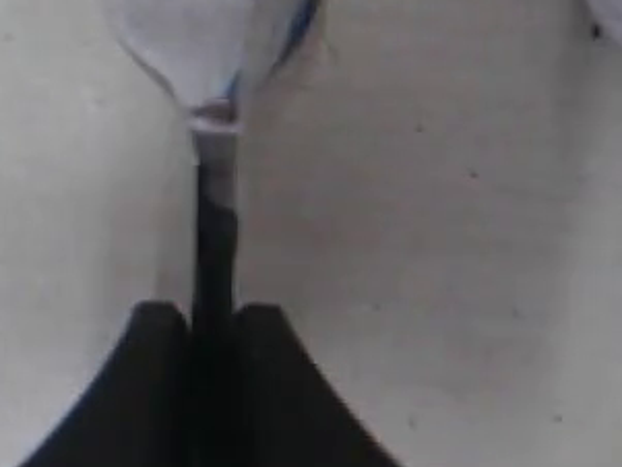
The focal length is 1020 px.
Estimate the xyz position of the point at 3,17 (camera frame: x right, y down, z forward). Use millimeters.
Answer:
(-40, -28, 126)

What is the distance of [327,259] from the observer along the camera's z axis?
0.449 feet

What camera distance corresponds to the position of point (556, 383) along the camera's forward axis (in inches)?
5.63

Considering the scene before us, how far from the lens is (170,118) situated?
131 mm

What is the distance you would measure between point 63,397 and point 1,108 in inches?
1.59

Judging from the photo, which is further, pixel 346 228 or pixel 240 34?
pixel 346 228

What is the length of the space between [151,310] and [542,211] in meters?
0.054

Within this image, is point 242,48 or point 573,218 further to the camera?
point 573,218

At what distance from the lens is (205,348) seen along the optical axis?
4.23 inches

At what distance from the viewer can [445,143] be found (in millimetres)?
134

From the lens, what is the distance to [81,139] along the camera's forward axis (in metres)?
0.131

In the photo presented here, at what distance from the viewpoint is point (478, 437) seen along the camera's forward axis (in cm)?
14.4

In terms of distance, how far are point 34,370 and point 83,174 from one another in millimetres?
28

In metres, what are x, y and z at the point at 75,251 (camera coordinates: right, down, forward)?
(-0.031, 0.003, 0.134)

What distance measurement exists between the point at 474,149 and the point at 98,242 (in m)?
0.051

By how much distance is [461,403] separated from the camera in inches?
5.63

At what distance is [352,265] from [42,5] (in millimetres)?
53

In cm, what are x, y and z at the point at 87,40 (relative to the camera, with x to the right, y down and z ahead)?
(-2.9, -2.5, 12.8)

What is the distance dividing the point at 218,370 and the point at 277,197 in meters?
0.033

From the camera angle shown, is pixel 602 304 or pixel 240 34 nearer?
pixel 240 34

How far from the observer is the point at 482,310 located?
0.140 metres
